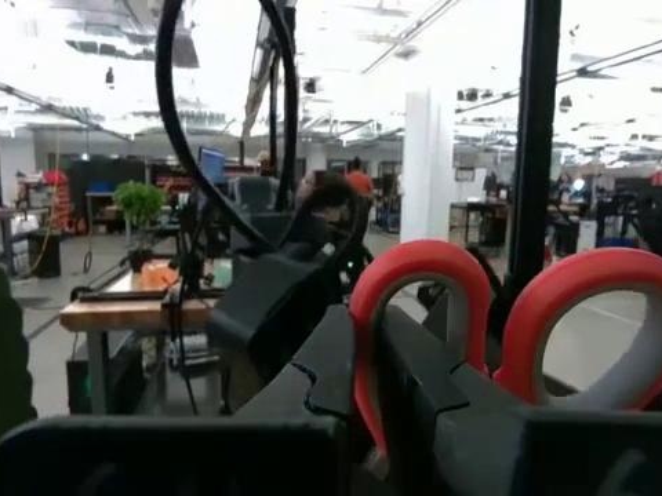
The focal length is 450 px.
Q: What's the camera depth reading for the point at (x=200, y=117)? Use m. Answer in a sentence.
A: It's roughly 5.2 meters from the lens.
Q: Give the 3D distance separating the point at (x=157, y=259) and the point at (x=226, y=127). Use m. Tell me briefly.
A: About 3.4 meters.
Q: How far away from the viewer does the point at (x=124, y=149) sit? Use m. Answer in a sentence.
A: Its depth is about 5.4 meters.
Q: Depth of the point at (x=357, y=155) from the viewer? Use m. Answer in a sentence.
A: That's 5.7 meters.
